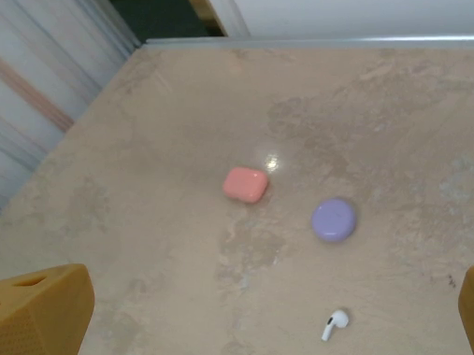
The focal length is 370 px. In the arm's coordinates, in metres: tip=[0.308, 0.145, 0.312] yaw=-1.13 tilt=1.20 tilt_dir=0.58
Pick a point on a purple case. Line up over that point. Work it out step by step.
Purple case: at (333, 220)
Going straight down, the gripper lands: below the picture
Error right in the picture ≈ -0.032 m
Error up in the picture ≈ 0.176 m
Picture right, in the arm's axes = (cos(yaw), sin(yaw)) = (cos(-1.13), sin(-1.13)) = (0.427, -0.904)
Picture up, in the arm's axes = (-sin(yaw), cos(yaw)) = (0.904, 0.427)
Move = error right · picture right + error up · picture up = -0.032 · (0.427, -0.904) + 0.176 · (0.904, 0.427) = (0.145, 0.104) m
Goal = tip + move = (0.308, 0.145) + (0.145, 0.104) = (0.453, 0.249) m
Distance to move = √(0.145² + 0.104²) = 0.178 m
Lined up before moving (within 0.02 m)? 0.178 ≥ 0.02, so no
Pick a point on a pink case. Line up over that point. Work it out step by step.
Pink case: at (245, 185)
Going straight down, the gripper lands: below the picture
Error right in the picture ≈ -0.142 m
Error up in the picture ≈ 0.249 m
Picture right, in the arm's axes = (cos(yaw), sin(yaw)) = (cos(-1.13), sin(-1.13)) = (0.427, -0.904)
Picture up, in the arm's axes = (-sin(yaw), cos(yaw)) = (0.904, 0.427)
Move = error right · picture right + error up · picture up = -0.142 · (0.427, -0.904) + 0.249 · (0.904, 0.427) = (0.164, 0.235) m
Goal = tip + move = (0.308, 0.145) + (0.164, 0.235) = (0.472, 0.380) m
Distance to move = √(0.164² + 0.235²) = 0.287 m
Lined up before moving (within 0.02 m)? 0.287 ≥ 0.02, so no
